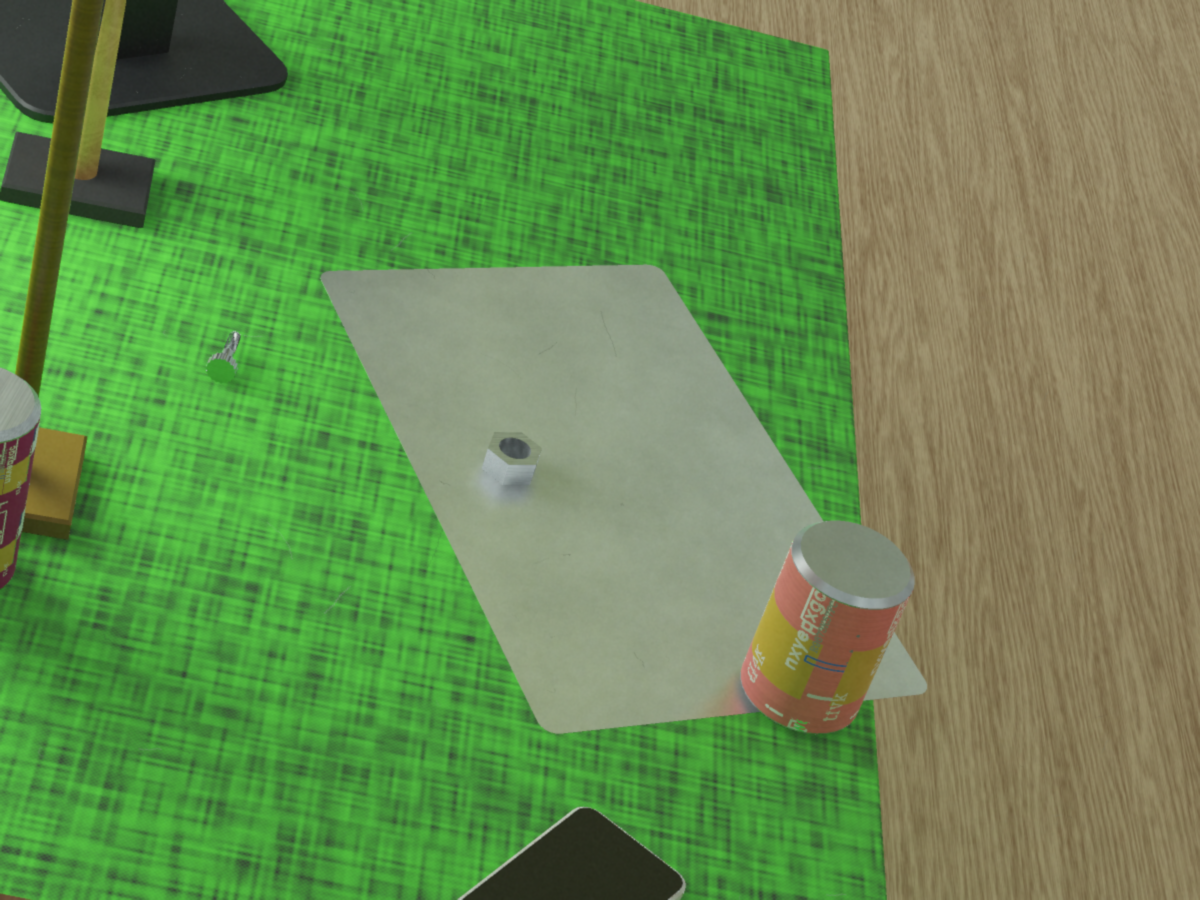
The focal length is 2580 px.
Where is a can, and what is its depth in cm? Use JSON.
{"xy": [826, 626], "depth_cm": 146.3}
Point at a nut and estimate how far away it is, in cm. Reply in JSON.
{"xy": [511, 458], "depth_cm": 162.0}
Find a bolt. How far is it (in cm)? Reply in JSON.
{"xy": [224, 361], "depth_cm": 162.0}
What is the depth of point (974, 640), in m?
2.687
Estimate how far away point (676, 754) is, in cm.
147.7
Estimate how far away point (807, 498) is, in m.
1.697
